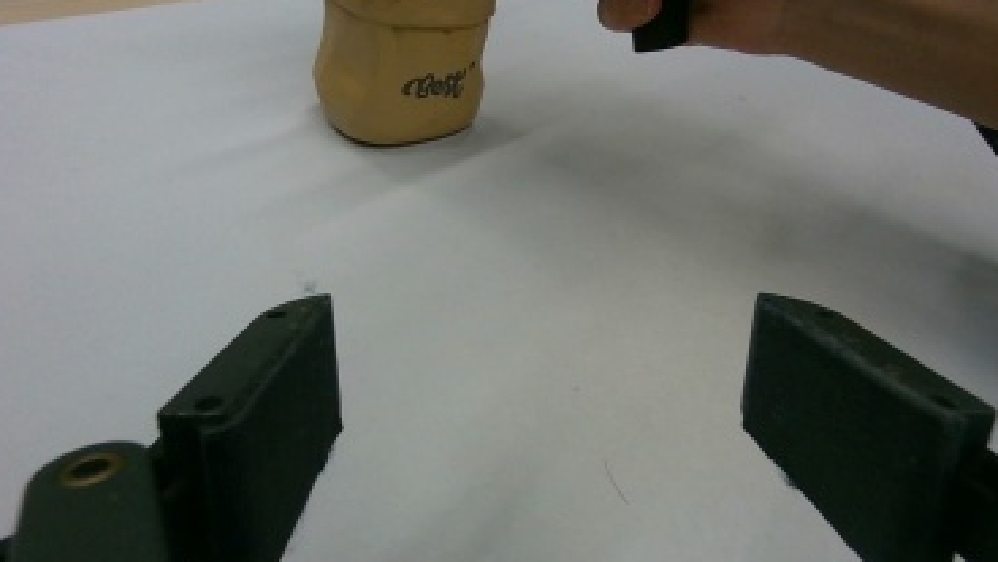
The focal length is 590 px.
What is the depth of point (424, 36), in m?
0.26
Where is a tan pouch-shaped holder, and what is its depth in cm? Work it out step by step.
Location: (397, 77)
Edge pixels: (318, 52), (481, 52)
Size in pixels = 481 - 318 = 163 px
Physical size: about 7.6 cm
Depth = focal length * physical size / size in pixels = 590 * 7.6 / 163 = 27.5 cm
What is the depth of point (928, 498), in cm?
6.8
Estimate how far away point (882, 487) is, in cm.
7.3
